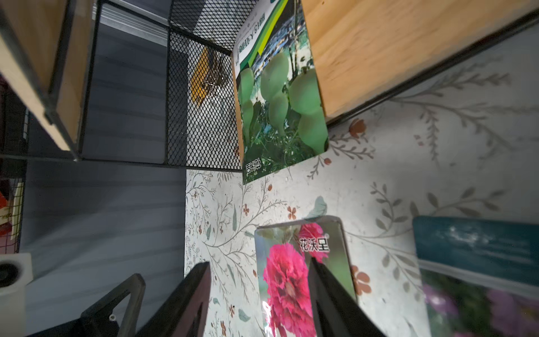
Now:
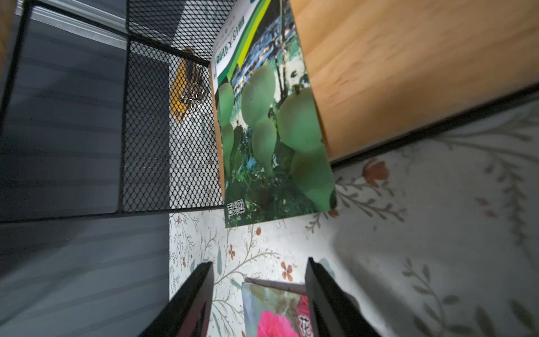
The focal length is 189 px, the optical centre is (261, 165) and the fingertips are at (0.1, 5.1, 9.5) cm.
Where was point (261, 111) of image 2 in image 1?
[277, 87]
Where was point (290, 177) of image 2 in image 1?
[297, 134]
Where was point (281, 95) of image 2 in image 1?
[293, 75]
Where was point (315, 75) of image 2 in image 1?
[318, 59]
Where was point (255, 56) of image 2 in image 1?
[273, 46]
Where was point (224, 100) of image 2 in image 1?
[245, 82]
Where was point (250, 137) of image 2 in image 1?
[267, 109]
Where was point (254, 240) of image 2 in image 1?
[266, 195]
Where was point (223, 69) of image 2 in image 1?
[245, 57]
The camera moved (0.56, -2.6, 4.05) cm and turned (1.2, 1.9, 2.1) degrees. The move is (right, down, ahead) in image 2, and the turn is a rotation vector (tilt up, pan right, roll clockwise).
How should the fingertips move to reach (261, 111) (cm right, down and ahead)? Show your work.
Same point in image 1: (277, 87)
Lens distortion: small, but non-square pixels can throw off triangulation
Depth ~ 13.1 cm
Right of the camera ~ 0.0 cm
Down from the camera ~ -3.5 cm
From the fingertips = (right, down, depth) - fingertips = (0.0, -3.5, 13.1) - (0.1, 5.1, 9.5) = (-0.1, -8.6, 3.6) cm
Would closing now pinch that exact spot? no
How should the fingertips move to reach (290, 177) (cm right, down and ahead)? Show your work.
Same point in image 1: (297, 134)
Lens distortion: small, but non-square pixels can throw off triangulation
Depth ~ 10.5 cm
Right of the camera = (x - centre x) * depth / focal length = (290 - 261) * 10.5 / 189 = 1.6 cm
Down from the camera = (y - centre y) * depth / focal length = (177 - 165) * 10.5 / 189 = 0.7 cm
From the fingertips = (right, down, depth) - fingertips = (1.6, 0.7, 10.5) - (0.1, 5.1, 9.5) = (1.5, -4.4, 1.0) cm
Would closing now pinch that exact spot? no
